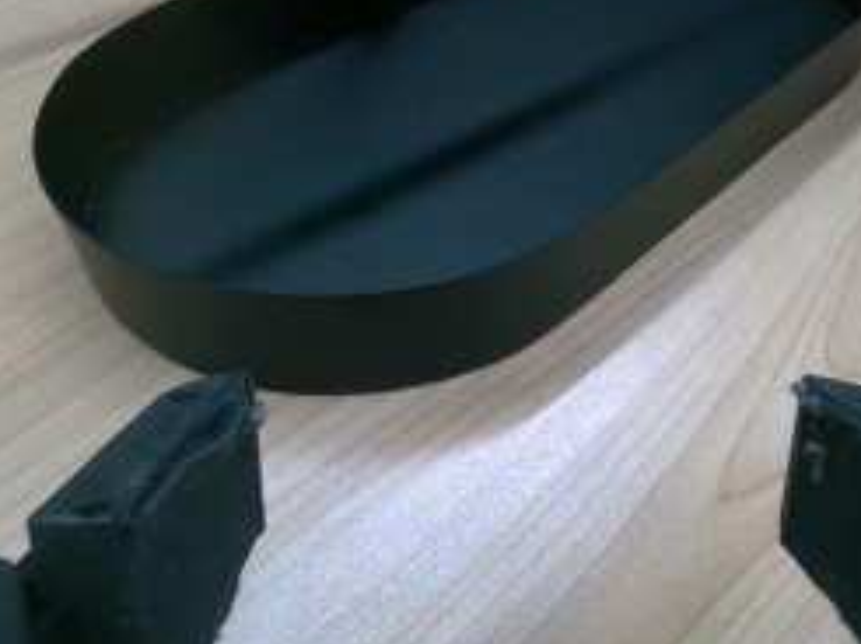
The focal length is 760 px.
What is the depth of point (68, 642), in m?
0.066
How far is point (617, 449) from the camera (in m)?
0.159
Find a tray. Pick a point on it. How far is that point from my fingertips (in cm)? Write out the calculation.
Where the fingertips would meet: pixel (520, 421), depth ≈ 11.2 cm
Tray: pixel (288, 334), depth ≈ 15.4 cm
Forward = object depth - fingertip depth = 15.4 - 11.2 = 4.2 cm
Right of the fingertips ≈ -4.3 cm
Down from the fingertips ≈ -1.5 cm
Distance = √(forward² + right² + down²) = √(4.2² + (-4.3)² + (-1.5)²) = 6.2 cm
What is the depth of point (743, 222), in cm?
20.7
